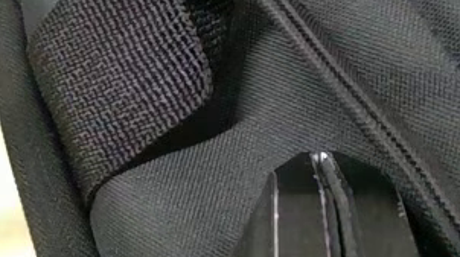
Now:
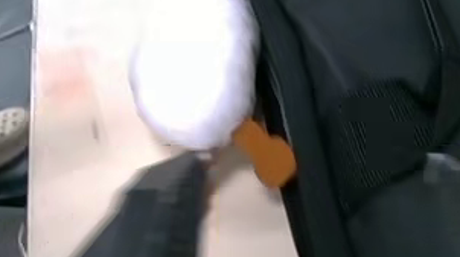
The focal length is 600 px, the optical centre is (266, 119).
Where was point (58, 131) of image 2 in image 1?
out of view
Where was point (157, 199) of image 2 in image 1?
on the gripper
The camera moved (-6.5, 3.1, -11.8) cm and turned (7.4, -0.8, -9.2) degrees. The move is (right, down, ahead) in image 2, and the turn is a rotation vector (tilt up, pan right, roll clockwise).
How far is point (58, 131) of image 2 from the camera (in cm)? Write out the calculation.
Same point in image 1: out of view, so can't triangulate
Estimated depth ~ 27.4 cm
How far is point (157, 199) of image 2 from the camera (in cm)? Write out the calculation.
Same point in image 1: it moves with the camera, so can't triangulate
Estimated depth ~ 8.1 cm
